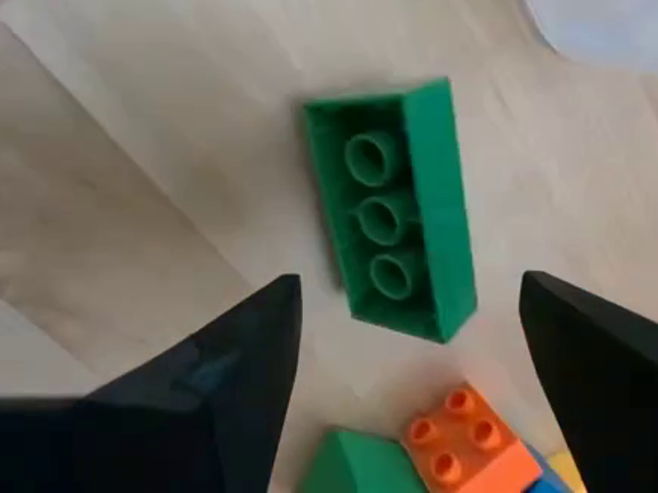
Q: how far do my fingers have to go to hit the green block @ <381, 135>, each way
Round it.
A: Left 1 centimetre; up 3 centimetres; forward 2 centimetres
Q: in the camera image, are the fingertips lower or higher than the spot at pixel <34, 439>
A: Higher
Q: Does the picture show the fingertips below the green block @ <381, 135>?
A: Yes
